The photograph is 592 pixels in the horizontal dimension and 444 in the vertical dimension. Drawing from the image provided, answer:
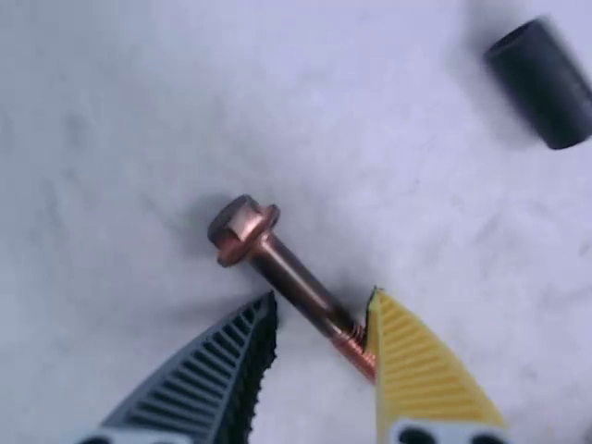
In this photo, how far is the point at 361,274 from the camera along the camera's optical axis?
4.83 inches

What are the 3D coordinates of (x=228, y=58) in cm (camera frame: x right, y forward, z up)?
(-1.8, 10.9, 4.3)

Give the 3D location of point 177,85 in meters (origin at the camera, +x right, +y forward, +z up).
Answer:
(-0.031, 0.108, 0.036)

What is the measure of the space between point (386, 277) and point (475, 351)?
40 millimetres

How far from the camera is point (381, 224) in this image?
121 mm

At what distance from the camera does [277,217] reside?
0.107 m

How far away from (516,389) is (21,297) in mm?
150

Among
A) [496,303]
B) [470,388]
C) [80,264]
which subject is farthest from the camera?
[496,303]

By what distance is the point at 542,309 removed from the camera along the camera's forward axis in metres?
0.133

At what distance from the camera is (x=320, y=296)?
112 mm

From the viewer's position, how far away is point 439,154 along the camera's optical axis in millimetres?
120

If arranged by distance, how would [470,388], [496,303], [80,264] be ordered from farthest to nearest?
1. [496,303]
2. [80,264]
3. [470,388]

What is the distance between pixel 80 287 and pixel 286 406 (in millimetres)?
68

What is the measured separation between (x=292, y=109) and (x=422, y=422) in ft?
0.262

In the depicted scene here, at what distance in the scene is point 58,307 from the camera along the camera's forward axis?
11.0 centimetres

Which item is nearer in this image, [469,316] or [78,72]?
[78,72]

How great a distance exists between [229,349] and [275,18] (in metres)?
0.084

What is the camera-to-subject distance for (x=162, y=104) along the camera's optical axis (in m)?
0.108

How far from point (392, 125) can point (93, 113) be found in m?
0.079

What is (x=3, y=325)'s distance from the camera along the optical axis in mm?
108

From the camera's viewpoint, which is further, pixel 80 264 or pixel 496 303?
pixel 496 303

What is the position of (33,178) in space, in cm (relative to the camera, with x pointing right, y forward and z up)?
(-6.6, 10.5, 1.1)
